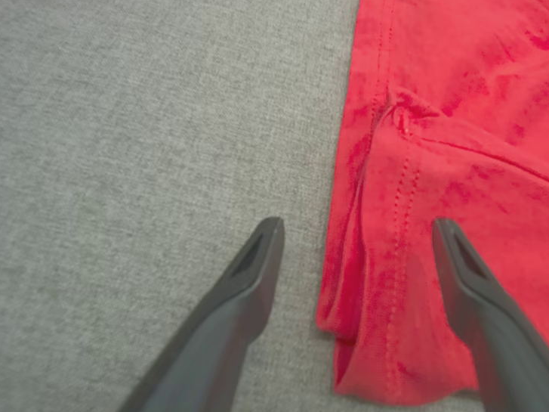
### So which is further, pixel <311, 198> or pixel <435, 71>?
Pixel <435, 71>

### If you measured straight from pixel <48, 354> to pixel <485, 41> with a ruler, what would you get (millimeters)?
222 millimeters

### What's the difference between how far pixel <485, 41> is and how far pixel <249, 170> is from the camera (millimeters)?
47 millimeters

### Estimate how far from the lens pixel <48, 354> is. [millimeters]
104 millimeters

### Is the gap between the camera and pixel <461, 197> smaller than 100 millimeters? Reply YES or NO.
NO

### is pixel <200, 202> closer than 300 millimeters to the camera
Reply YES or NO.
YES

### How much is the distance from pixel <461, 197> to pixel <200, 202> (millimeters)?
92 millimeters

